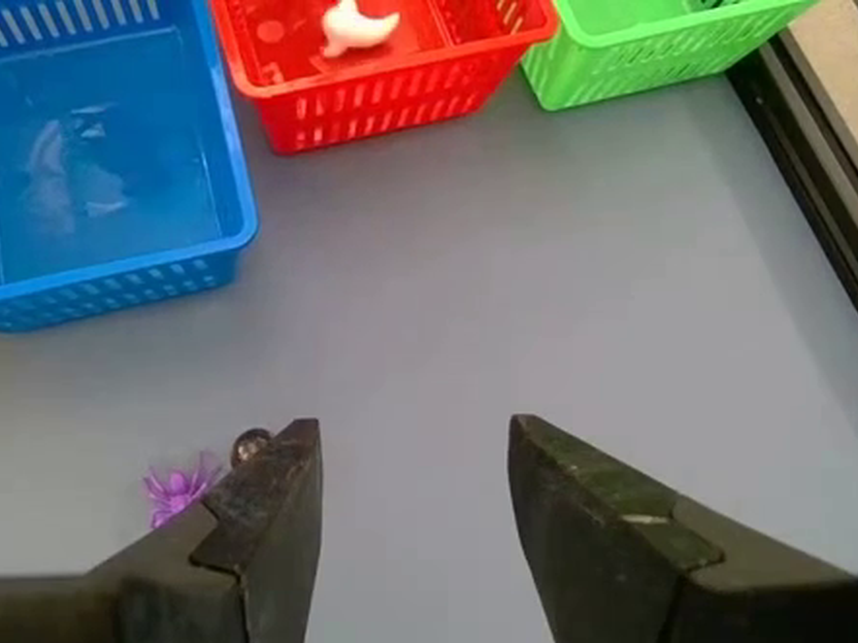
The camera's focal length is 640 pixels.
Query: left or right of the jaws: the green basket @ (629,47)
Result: right
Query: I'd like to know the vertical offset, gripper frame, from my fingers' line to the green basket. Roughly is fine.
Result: up: 8 cm
